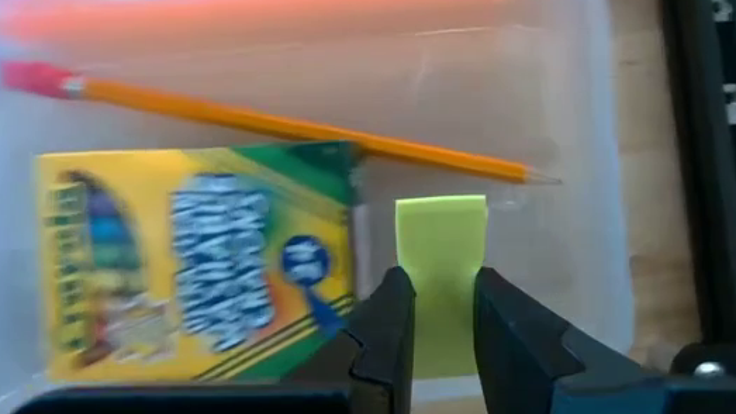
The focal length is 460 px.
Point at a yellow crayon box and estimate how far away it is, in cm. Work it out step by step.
Location: (197, 242)
Opposite edges: (43, 269), (354, 258)
Size in the image = √((354 − 43)² + (269 − 258)²) = 311 px
Physical size ≈ 9.7 cm
Distance = focal length × physical size ÷ size in the image = 460 × 9.7 ÷ 311 = 14.3 cm
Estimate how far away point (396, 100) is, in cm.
17.8
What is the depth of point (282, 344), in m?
0.142
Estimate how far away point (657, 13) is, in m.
0.180
